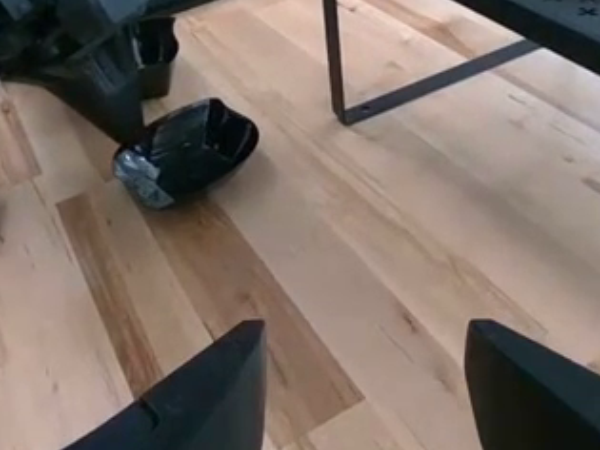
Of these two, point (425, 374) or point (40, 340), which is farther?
point (40, 340)

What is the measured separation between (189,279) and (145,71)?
20.1 cm

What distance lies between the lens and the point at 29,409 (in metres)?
0.288

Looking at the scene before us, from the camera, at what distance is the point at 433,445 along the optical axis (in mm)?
247

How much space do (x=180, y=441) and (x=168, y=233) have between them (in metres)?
0.308

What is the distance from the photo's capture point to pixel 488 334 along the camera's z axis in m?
0.095

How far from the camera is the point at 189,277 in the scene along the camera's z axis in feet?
1.102

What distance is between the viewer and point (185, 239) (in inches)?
14.16

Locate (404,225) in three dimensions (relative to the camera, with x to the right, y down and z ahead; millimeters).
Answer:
(59, 1, 343)

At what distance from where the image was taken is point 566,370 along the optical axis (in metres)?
0.080

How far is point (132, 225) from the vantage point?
14.77 inches

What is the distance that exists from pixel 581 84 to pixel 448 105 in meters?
0.093

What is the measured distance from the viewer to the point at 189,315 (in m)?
0.316

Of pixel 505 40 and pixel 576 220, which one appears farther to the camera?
pixel 505 40

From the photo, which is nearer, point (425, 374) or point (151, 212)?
point (425, 374)

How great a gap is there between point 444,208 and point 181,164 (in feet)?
0.511

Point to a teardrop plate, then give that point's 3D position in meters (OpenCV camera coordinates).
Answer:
(195, 145), at (-0.063, -0.048, 0.374)

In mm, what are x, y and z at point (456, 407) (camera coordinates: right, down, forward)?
(66, 77, 258)
